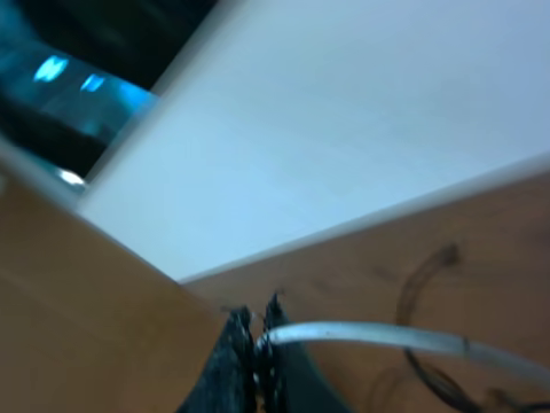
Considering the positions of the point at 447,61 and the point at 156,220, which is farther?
the point at 156,220

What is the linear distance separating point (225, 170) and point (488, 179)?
40.8 centimetres

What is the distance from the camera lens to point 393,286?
50.0 cm

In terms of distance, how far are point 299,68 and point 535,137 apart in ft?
0.955

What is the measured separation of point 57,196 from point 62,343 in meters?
0.375

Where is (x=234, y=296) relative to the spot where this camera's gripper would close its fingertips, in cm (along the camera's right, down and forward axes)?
(-8.1, 15.9, 70.4)

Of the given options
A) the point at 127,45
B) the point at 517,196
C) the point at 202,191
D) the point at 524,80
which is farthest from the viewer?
the point at 202,191

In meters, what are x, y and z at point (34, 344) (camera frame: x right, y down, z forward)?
(-0.558, 0.322, 0.818)

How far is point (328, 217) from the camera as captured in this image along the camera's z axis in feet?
2.194

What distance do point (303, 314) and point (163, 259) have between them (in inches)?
21.46

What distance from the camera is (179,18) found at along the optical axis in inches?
22.23

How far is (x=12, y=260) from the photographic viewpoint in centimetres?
84.0

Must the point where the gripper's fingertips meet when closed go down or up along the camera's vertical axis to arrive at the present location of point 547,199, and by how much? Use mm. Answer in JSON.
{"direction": "up", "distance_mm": 43}

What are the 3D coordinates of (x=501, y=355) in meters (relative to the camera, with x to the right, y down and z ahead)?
(0.207, 0.136, 0.356)

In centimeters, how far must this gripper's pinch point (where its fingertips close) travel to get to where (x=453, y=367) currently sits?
36.0

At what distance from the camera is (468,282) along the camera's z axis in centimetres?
42.8

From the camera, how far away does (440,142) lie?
1.639 feet

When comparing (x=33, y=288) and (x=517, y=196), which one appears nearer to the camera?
(x=517, y=196)

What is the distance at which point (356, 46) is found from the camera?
0.446 meters

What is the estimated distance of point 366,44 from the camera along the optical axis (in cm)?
44.0

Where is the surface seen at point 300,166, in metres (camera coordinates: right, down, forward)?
(0.041, -0.064, 0.608)

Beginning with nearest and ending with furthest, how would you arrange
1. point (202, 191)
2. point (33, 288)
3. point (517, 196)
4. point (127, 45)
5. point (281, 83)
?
point (517, 196) → point (281, 83) → point (127, 45) → point (202, 191) → point (33, 288)

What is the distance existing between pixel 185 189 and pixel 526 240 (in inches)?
22.44

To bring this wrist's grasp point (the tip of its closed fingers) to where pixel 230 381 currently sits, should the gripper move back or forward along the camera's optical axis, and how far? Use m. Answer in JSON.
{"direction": "back", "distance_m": 0.030}

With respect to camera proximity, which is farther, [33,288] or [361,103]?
[33,288]

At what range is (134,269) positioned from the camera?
1024 mm
